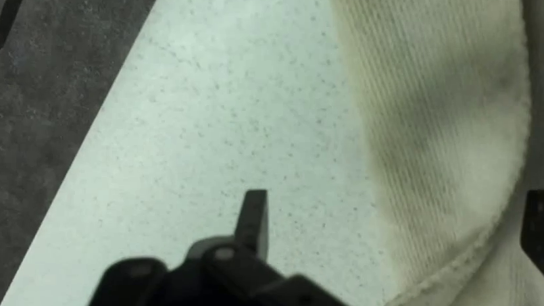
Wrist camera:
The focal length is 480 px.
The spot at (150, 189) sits 28.3 cm from the camera.
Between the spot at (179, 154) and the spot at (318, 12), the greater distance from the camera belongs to the spot at (179, 154).
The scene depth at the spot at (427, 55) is 17.0 cm.
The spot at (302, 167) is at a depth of 22.8 cm.
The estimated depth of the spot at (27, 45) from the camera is 170.8 cm.
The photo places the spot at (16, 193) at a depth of 224.0 cm.
